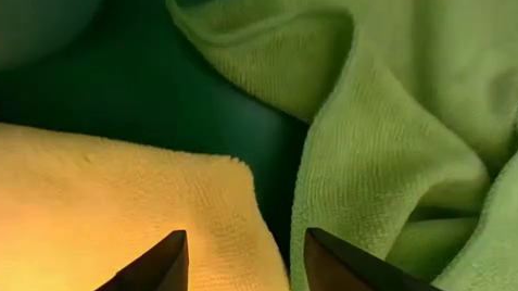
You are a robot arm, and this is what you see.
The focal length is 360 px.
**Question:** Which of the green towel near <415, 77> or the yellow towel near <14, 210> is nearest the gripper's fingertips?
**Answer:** The yellow towel

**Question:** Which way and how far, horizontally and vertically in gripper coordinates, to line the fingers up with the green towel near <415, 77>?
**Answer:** Right: 0.079 m / up: 0.049 m

